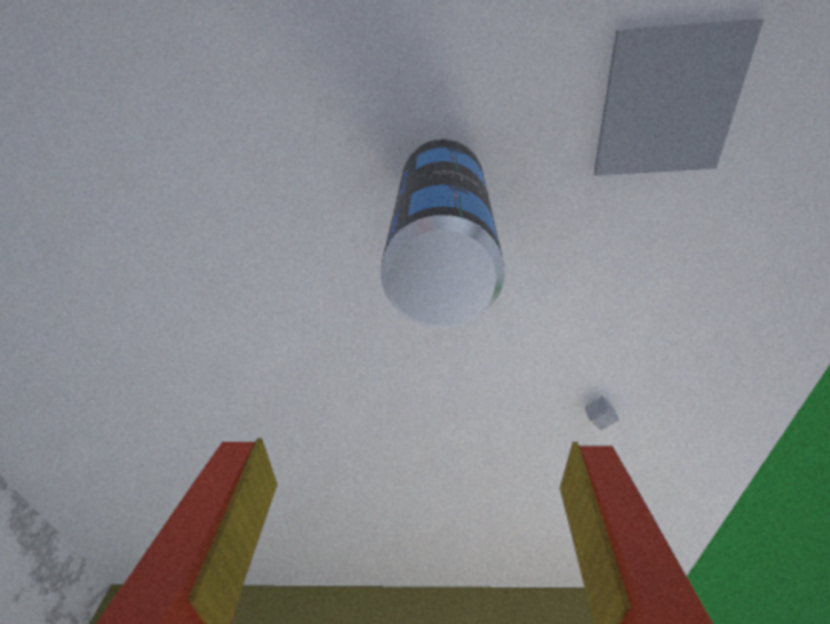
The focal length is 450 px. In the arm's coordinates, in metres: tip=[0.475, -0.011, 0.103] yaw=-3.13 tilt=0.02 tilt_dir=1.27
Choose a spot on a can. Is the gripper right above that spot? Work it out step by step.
Can: at (443, 239)
Spot straight below the gripper: (428, 256)
Gap right in the image ≈ 0.006 m
Gap up in the image ≈ 0.007 m
Image right, in the arm's axes = (cos(yaw), sin(yaw)) = (cos(-3.13), sin(-3.13)) = (-1.000, -0.012)
Image up, in the arm's axes = (-sin(yaw), cos(yaw)) = (0.012, -1.000)
Move = gap right * image right + gap up * image up = 0.006 * (-1.000, -0.012) + 0.007 * (0.012, -1.000) = (-0.006, -0.007) m
New position = tip + move = (0.475, -0.011) + (-0.006, -0.007) = (0.469, -0.018) m
Distance to move = sqrt((-0.006)^2 + (-0.007)^2) = 0.009 m
Lined up (within 0.02 m)? 0.009 < 0.02, so yes
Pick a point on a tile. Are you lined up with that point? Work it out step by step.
Tile: at (673, 95)
Spot straight below the gripper: (428, 256)
Gap right in the image ≈ 0.136 m
Gap up in the image ≈ 0.038 m
Image right, in the arm's axes = (cos(yaw), sin(yaw)) = (cos(-3.13), sin(-3.13)) = (-1.000, -0.012)
Image up, in the arm's axes = (-sin(yaw), cos(yaw)) = (0.012, -1.000)
Move = gap right * image right + gap up * image up = 0.136 * (-1.000, -0.012) + 0.038 * (0.012, -1.000) = (-0.136, -0.040) m
New position = tip + move = (0.475, -0.011) + (-0.136, -0.040) = (0.339, -0.051) m
Distance to move = sqrt((-0.136)^2 + (-0.040)^2) = 0.142 m
Lined up (within 0.02 m)? 0.142 >= 0.02, so no
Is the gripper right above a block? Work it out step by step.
Block: at (601, 413)
Spot straight below the gripper: (428, 256)
Gap right in the image ≈ 0.149 m
Gap up in the image ≈ -0.203 m
Image right, in the arm's axes = (cos(yaw), sin(yaw)) = (cos(-3.13), sin(-3.13)) = (-1.000, -0.012)
Image up, in the arm's axes = (-sin(yaw), cos(yaw)) = (0.012, -1.000)
Move = gap right * image right + gap up * image up = 0.149 * (-1.000, -0.012) + (-0.203) * (0.012, -1.000) = (-0.151, 0.201) m
New position = tip + move = (0.475, -0.011) + (-0.151, 0.201) = (0.324, 0.190) m
Distance to move = sqrt((-0.151)^2 + 0.201^2) = 0.251 m
Lined up (within 0.02 m)? 0.251 >= 0.02, so no
